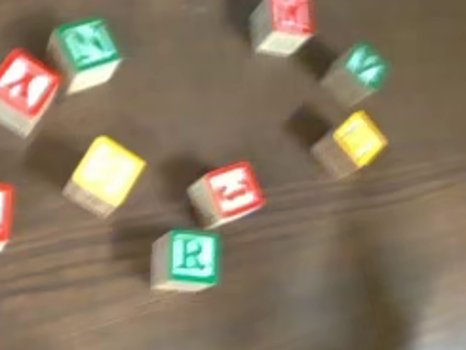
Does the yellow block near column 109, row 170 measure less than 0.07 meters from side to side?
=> Yes
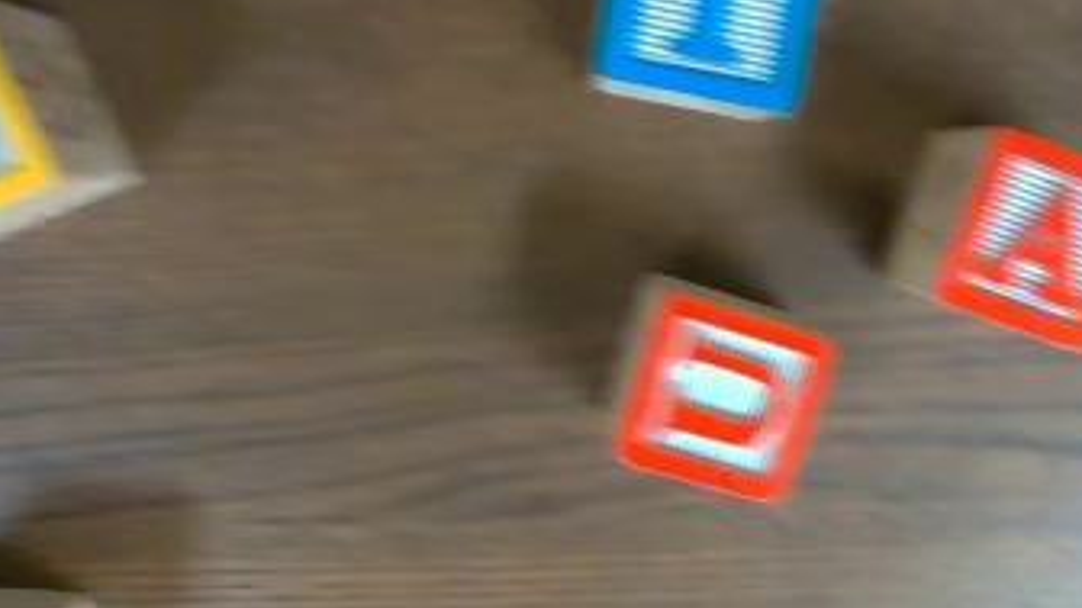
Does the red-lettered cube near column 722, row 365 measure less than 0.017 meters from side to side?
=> No
